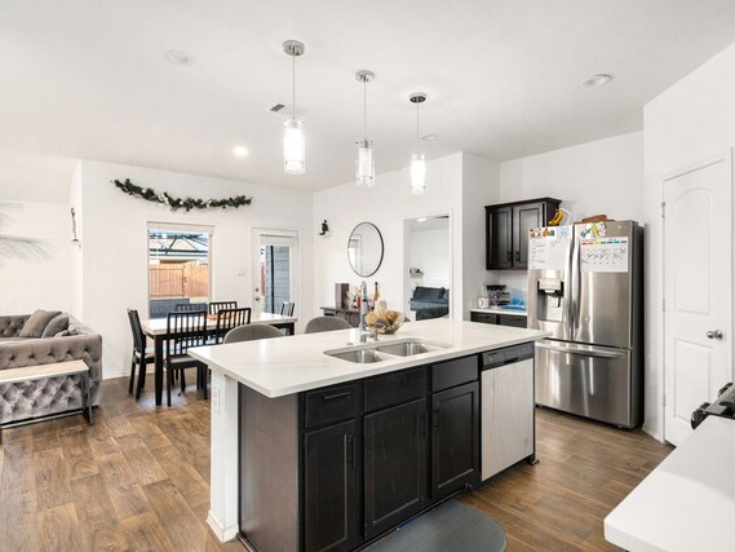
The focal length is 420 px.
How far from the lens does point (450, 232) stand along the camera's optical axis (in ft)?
16.2

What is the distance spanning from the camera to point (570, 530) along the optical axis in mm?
2139

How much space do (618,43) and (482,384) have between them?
2.25 m

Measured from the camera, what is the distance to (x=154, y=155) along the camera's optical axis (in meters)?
5.01

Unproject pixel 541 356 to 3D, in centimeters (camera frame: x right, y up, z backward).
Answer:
(167, -76, -395)

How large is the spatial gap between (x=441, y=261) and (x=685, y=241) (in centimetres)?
544

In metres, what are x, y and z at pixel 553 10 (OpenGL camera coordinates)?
(1.00, 1.43, -2.23)

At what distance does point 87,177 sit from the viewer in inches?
205

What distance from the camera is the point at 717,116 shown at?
270 cm

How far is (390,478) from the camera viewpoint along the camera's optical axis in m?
2.02

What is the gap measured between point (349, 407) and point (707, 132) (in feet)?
9.86

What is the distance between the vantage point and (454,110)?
3.59 metres

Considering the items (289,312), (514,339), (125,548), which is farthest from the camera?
(289,312)

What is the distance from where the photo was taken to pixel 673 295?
10.3 feet

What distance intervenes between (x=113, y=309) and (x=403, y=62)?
4.72 metres

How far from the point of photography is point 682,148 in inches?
119

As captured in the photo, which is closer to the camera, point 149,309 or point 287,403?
point 287,403

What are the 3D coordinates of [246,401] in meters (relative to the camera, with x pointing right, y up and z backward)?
(-0.59, -0.61, -2.06)

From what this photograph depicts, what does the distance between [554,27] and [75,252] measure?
6.39 m

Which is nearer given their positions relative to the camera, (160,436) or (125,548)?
(125,548)

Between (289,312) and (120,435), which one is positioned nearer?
(120,435)

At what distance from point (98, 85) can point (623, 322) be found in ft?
14.8

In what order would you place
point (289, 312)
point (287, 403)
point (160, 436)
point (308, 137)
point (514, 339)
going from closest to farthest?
point (287, 403) → point (514, 339) → point (160, 436) → point (308, 137) → point (289, 312)
